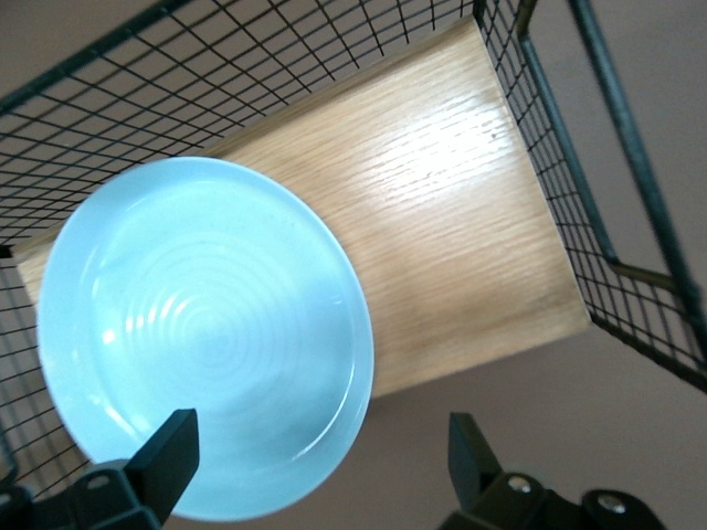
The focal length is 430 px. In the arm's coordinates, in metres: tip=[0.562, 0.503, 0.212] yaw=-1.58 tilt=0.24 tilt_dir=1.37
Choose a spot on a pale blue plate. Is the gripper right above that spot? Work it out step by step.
Pale blue plate: at (200, 289)
Going straight down, the gripper lands at: (353, 384)
Offset right in the image ~ -0.087 m
Offset up in the image ~ 0.043 m
Image right, in the arm's axes = (cos(yaw), sin(yaw)) = (cos(-1.58), sin(-1.58)) = (-0.009, -1.000)
Image up, in the arm's axes = (-sin(yaw), cos(yaw)) = (1.000, -0.009)
Move = offset right * image right + offset up * image up = -0.087 * (-0.009, -1.000) + 0.043 * (1.000, -0.009) = (0.044, 0.087) m
New position = tip + move = (0.562, 0.503) + (0.044, 0.087) = (0.606, 0.590) m
Length of the move = sqrt(0.044**2 + 0.087**2) = 0.097 m
Lined up (within 0.02 m)? 0.097 >= 0.02, so no
